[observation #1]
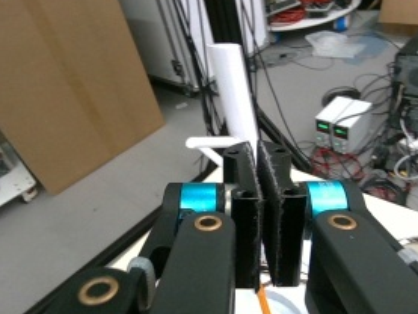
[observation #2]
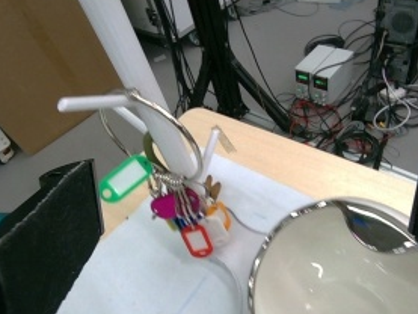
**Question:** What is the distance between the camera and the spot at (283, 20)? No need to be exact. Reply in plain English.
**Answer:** The picture puts the spot at (283, 20) at a depth of 2.0 metres.

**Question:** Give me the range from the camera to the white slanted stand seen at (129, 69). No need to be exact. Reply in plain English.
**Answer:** The estimated depth of the white slanted stand seen at (129, 69) from the camera is 0.2 metres.

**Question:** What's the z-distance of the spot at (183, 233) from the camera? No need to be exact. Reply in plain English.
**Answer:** The picture puts the spot at (183, 233) at a depth of 0.3 metres.

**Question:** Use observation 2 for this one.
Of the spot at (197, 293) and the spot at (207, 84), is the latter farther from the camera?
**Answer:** yes

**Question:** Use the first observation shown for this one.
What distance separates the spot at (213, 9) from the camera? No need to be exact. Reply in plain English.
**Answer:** The estimated depth of the spot at (213, 9) from the camera is 1.1 metres.

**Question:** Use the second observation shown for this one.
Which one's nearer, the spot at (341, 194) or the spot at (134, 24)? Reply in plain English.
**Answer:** In the depth comparison of the spot at (341, 194) and the spot at (134, 24), the closer one is the spot at (341, 194).

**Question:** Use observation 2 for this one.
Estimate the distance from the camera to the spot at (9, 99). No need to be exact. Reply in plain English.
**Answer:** The distance from the camera to the spot at (9, 99) is 1.5 metres.

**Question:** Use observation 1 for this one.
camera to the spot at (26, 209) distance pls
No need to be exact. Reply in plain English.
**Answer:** The depth of the spot at (26, 209) is 1.7 metres.

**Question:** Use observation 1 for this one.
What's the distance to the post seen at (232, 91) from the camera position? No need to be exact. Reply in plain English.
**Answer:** The depth of the post seen at (232, 91) is 0.2 metres.

